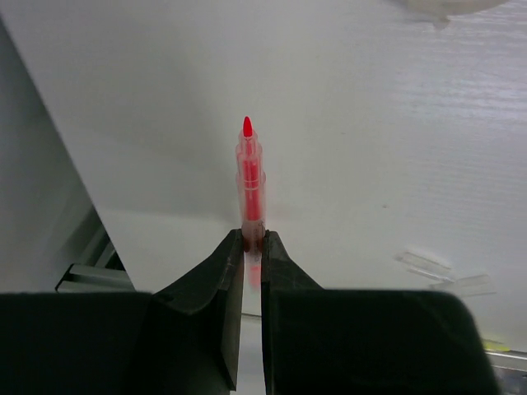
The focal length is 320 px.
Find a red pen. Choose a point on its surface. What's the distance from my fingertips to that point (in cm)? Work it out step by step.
Where the fingertips would meet: at (253, 237), depth ≈ 14.9 cm
Red pen: at (251, 176), depth ≈ 15.0 cm
Ahead = object depth − fingertip depth = 15.0 − 14.9 = 0.1 cm
Right of the fingertips ≈ -0.1 cm
Down from the fingertips ≈ -2.8 cm
Distance = √(ahead² + right² + down²) = √(0.1² + (-0.1)² + (-2.8)²) = 2.8 cm
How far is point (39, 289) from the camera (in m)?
0.276
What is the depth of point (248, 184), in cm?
15.0
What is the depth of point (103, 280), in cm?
29.3
